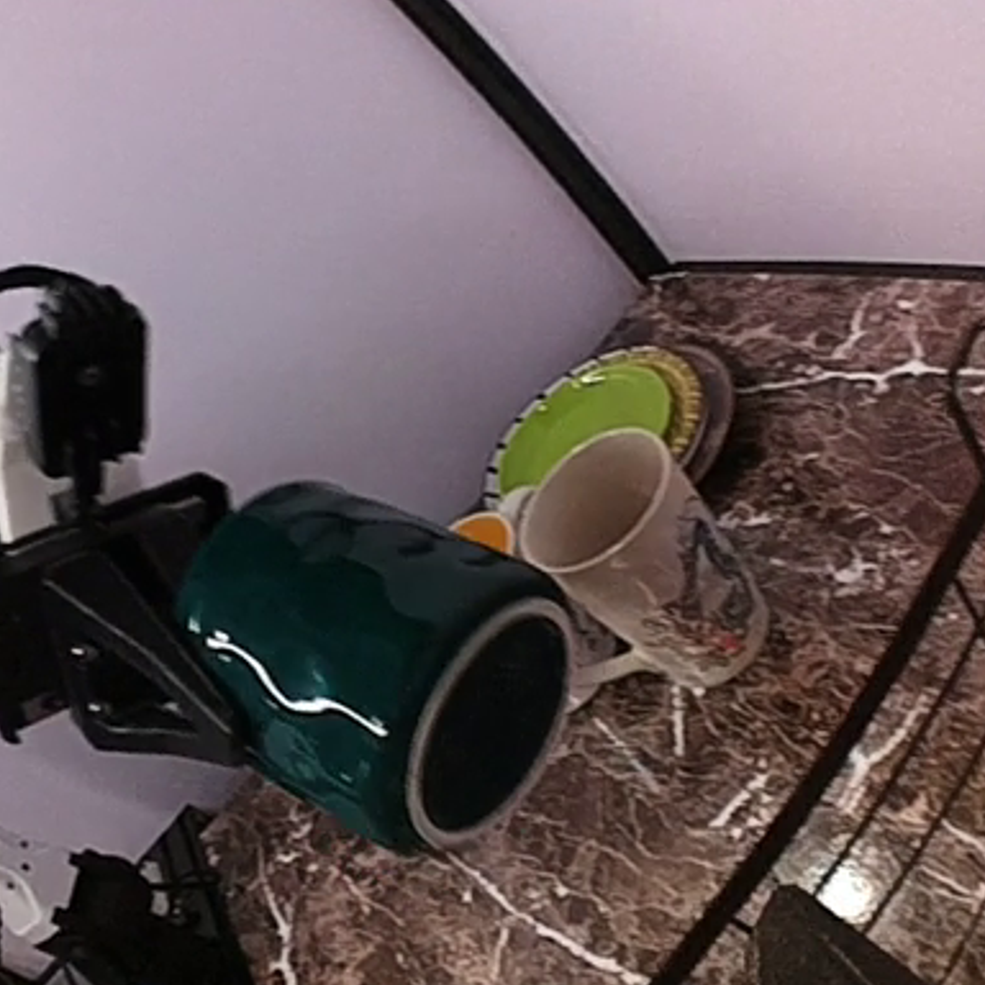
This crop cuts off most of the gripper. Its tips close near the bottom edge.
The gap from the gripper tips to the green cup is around 4 in.
